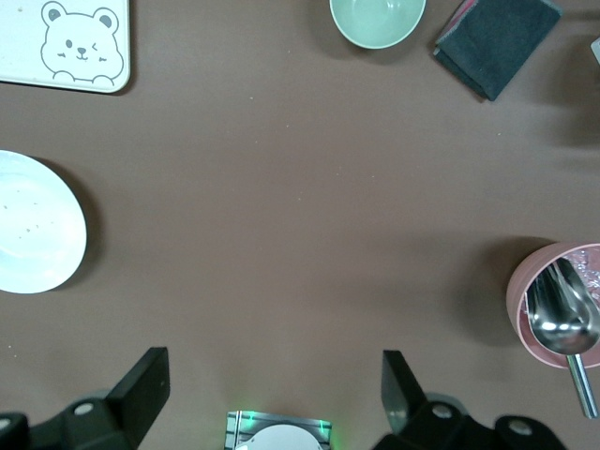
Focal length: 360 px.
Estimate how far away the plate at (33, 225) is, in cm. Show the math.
Physical size ≈ 20.1 cm
Edge pixels: (43, 165), (43, 291)
Size in the image = 291 - 165 = 126 px
Distance from the camera = focal length * physical size / size in the image = 360 * 20.1 / 126 = 57.4 cm
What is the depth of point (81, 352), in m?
0.64
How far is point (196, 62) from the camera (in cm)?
51.6
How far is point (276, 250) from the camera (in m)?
0.59
